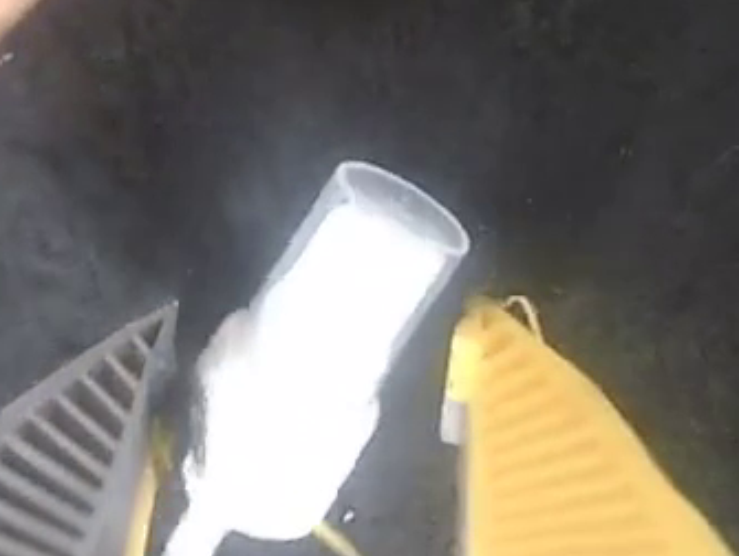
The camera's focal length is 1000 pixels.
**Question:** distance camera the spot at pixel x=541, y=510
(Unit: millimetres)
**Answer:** The camera is 99 millimetres from the spot at pixel x=541, y=510.

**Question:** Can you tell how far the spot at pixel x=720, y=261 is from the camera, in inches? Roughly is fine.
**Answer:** It's 5 inches away.

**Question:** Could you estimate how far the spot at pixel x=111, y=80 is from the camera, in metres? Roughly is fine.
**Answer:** Maybe 0.12 metres.

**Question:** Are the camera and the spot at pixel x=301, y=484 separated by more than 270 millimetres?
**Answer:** no

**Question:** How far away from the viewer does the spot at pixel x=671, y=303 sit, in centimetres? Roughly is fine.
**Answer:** 14 centimetres, roughly.

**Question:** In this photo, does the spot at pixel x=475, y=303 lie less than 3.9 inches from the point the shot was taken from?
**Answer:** no

